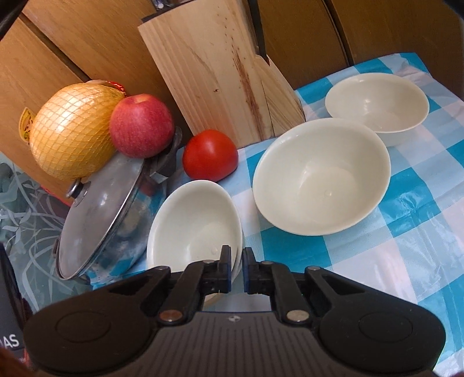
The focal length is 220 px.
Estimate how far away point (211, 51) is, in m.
0.187
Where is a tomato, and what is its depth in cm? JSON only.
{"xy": [210, 157], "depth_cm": 24.5}
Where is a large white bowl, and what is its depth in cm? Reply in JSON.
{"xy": [322, 176], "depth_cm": 20.1}
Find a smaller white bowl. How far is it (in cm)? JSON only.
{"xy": [197, 220], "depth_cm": 19.9}
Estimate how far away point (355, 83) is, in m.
0.197
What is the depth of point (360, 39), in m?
0.226
